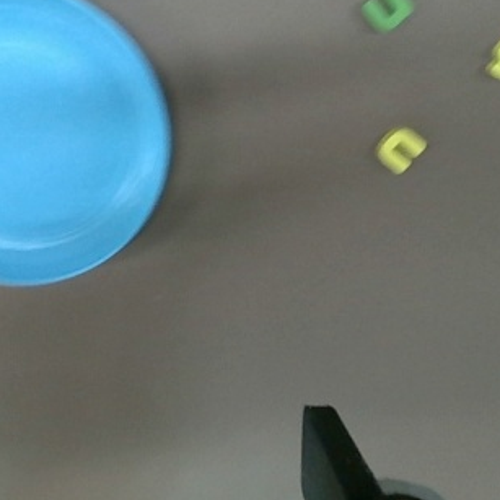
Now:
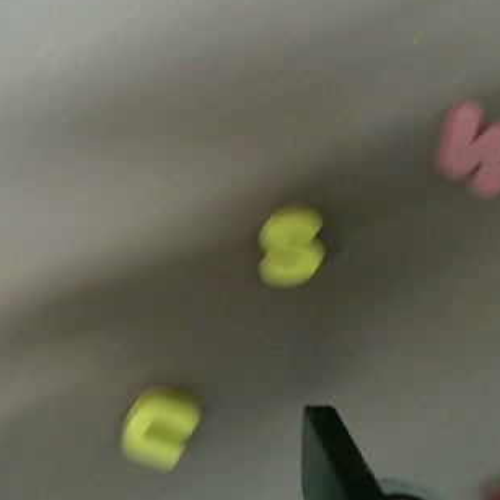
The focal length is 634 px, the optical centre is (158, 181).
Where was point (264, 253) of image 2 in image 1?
[493, 59]
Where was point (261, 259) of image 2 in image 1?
[489, 62]
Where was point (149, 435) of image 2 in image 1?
[395, 150]
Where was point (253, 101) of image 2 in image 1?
out of view
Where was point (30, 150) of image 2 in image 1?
out of view
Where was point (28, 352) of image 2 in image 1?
[344, 85]
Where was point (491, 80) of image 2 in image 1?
out of view
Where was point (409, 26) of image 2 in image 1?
out of view
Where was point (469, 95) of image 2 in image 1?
out of view
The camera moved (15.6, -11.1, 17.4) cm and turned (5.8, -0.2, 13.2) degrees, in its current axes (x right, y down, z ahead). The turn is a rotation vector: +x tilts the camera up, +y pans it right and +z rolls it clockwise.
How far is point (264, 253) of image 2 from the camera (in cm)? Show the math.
Same point in image 1: (493, 59)
Lens distortion: small
Without the rotation = (493, 59) rotated by (-5.8, 0.2, -13.2) degrees = (460, 52)
Disparity in y = 52 − 253 = -201 px
Pixels from centre = 52 − 181 = -129 px
Depth = (focal length × move down − pixels from centre × move ahead) / disparity = (634 × (-11.1) − (-129) × 17.4) / (-201) = (-7037.4 − (-2244.6)) / (-201) = -4792.8 / (-201) = 23.8 cm
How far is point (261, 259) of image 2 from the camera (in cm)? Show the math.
Same point in image 1: (489, 62)
Lens distortion: small
Without the rotation = (489, 62) rotated by (-5.8, 0.2, -13.2) degrees = (457, 56)
Disparity in y = 56 − 259 = -203 px
Pixels from centre = 56 − 181 = -125 px
Depth = (focal length × move down − pixels from centre × move ahead) / disparity = (634 × (-11.1) − (-125) × 17.4) / (-203) = (-7037.4 − (-2175)) / (-203) = -4862.4 / (-203) = 24.0 cm
